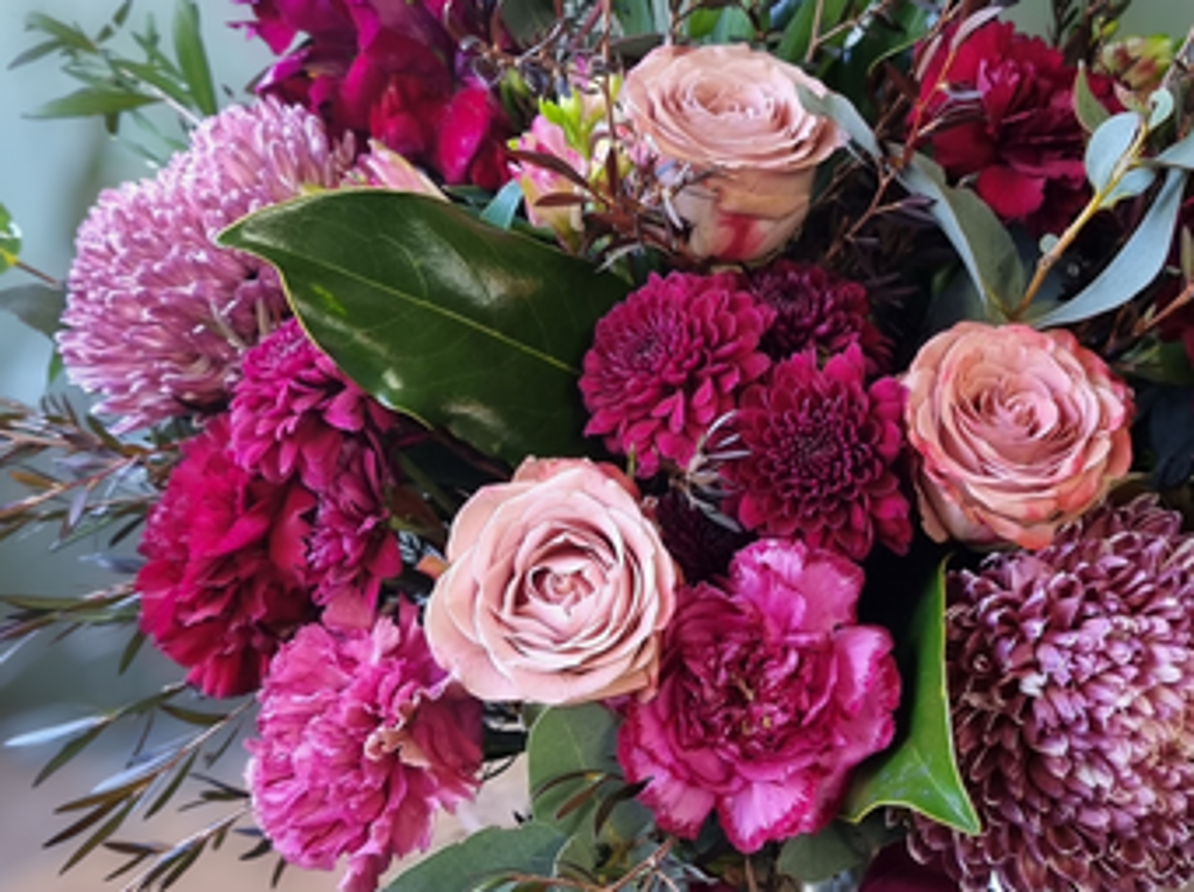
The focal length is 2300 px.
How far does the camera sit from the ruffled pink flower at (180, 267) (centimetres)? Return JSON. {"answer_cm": 67.4}
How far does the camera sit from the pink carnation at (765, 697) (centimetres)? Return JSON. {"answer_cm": 60.2}
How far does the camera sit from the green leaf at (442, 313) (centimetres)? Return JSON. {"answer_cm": 61.3}
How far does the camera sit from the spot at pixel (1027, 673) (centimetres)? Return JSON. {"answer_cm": 62.1}
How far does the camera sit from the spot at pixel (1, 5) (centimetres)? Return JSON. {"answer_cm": 107.1}
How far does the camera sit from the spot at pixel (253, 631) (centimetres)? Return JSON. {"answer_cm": 64.6}
